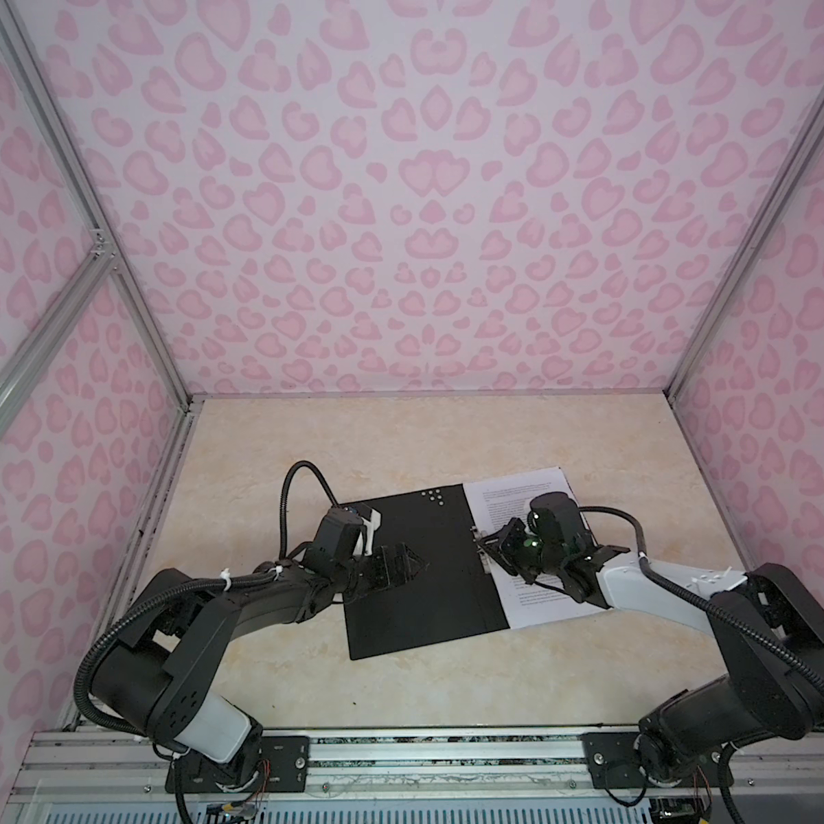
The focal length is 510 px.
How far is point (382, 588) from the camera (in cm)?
80.0
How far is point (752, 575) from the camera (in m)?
0.501
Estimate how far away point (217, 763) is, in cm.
61.9
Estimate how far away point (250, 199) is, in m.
0.918
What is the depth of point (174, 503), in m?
1.053
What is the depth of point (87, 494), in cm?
92.5
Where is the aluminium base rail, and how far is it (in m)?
(64, 768), 0.763 m
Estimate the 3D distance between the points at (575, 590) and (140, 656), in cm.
51.7
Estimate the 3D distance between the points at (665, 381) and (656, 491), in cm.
34.0
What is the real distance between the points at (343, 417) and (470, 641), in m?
0.570
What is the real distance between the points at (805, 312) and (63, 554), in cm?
131.7
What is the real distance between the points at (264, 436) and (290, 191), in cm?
51.5
